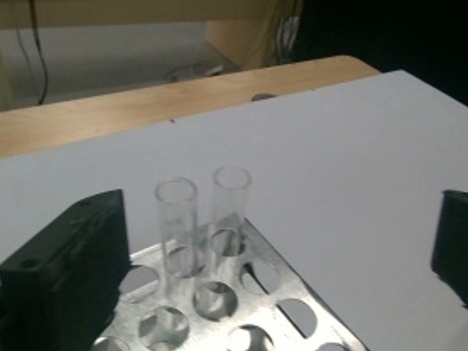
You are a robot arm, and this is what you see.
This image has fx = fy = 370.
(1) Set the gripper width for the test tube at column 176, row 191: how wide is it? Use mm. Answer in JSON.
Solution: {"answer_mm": 14}
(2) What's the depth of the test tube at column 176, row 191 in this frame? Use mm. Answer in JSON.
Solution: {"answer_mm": 141}
